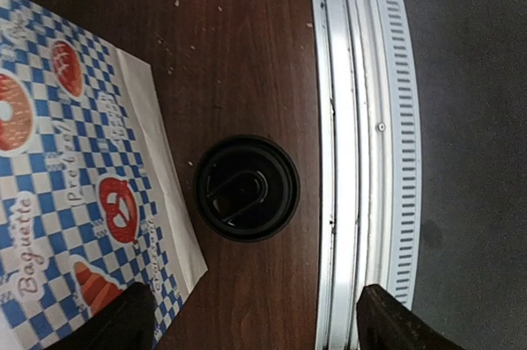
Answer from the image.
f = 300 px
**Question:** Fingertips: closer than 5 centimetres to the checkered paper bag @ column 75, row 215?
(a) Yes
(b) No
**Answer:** (b)

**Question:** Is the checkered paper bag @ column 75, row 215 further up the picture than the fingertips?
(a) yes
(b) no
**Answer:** (a)

